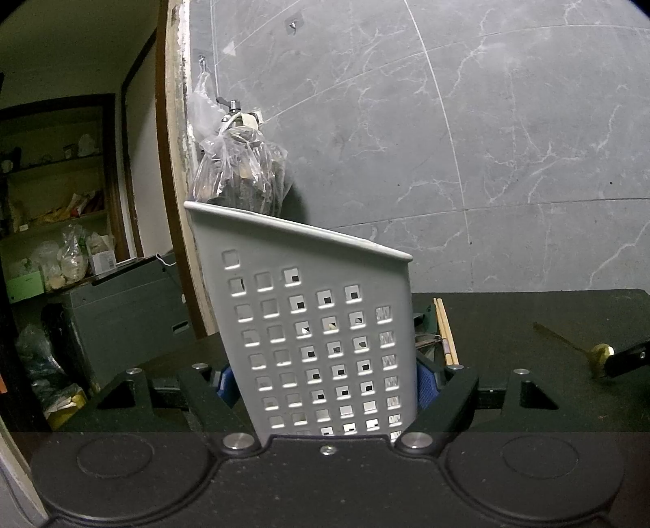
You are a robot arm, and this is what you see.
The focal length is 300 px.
Which is closer: the point at (x=534, y=310), the point at (x=309, y=157)?
(1) the point at (x=534, y=310)
(2) the point at (x=309, y=157)

1

Depth of the point at (x=180, y=172) from the viewer?
(1) 28.5 inches
(2) 61.9 inches

1

Find the depth of the point at (x=264, y=96).
(1) 14.9 inches
(2) 25.7 inches

2

what is distance of the point at (x=562, y=326) to the camera
(1) 16.9 inches
(2) 11.1 inches

2

Is it the point at (x=152, y=420) or the point at (x=401, y=24) that's closer to the camera?
(1) the point at (x=152, y=420)
(2) the point at (x=401, y=24)

1

Report the point-to-point distance between the point at (x=264, y=96) and the point at (x=562, y=326).
(1) 42.8 inches
(2) 60.1 inches
(3) 30.4 inches
(4) 21.7 inches

3

